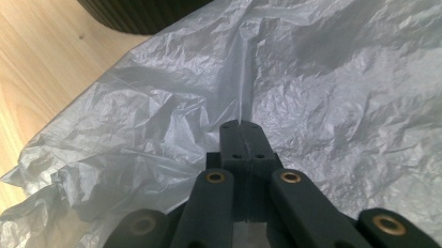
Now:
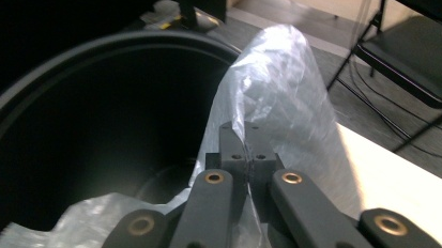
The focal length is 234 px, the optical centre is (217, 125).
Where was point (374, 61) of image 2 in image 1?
out of view
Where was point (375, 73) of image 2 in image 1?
out of view
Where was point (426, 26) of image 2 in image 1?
out of view
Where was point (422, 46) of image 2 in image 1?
out of view
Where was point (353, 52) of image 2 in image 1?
out of view
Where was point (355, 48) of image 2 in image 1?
out of view
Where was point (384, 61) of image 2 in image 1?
out of view
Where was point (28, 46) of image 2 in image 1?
out of view
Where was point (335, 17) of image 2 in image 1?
out of view
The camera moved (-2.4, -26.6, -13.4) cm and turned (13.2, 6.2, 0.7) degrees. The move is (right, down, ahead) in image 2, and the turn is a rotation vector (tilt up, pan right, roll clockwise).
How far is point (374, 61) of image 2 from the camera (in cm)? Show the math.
Match in image 1: out of view, so can't triangulate
Depth by eye: about 95.7 cm
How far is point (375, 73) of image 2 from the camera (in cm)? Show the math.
Match in image 1: out of view, so can't triangulate
Depth by eye: about 144.2 cm
